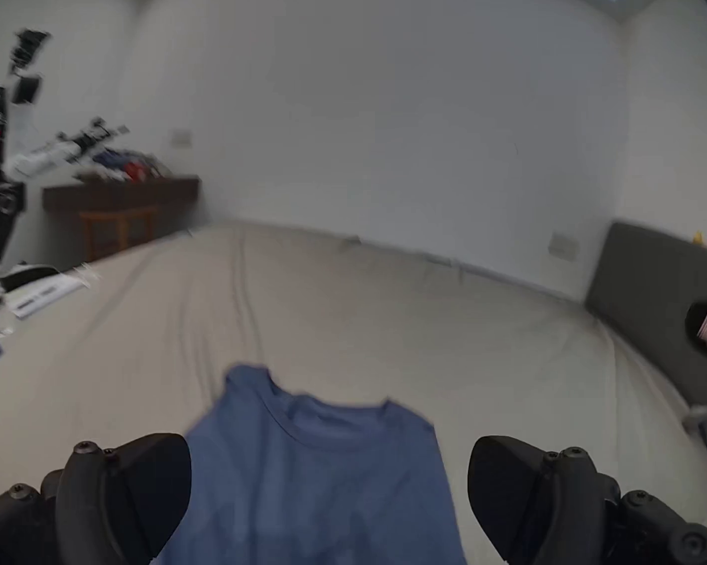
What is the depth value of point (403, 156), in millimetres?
About 1226 mm.
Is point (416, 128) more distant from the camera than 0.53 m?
Yes.
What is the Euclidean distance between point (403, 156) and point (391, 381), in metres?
My estimate is 1.092 m.
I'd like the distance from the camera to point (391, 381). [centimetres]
The camera is 44.5 cm from point (391, 381).
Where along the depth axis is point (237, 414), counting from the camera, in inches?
The depth is 11.7 in.
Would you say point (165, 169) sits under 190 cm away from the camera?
Yes.
